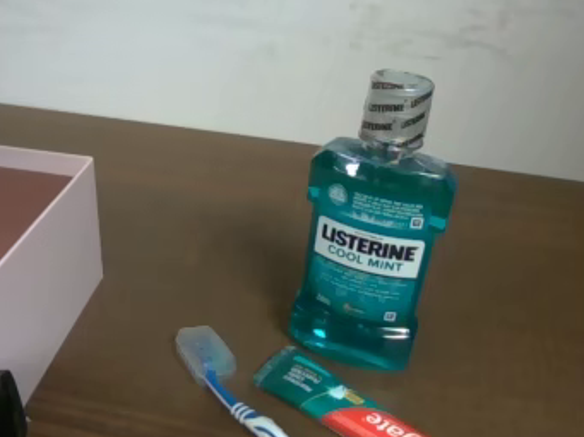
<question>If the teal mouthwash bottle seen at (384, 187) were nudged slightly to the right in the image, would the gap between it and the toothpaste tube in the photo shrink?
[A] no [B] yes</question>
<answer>[A] no</answer>
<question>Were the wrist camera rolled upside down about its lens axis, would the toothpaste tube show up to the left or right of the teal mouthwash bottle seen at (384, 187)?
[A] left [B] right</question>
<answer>[B] right</answer>
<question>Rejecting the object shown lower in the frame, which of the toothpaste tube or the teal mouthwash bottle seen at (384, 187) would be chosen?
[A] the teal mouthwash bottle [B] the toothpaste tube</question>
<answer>[A] the teal mouthwash bottle</answer>
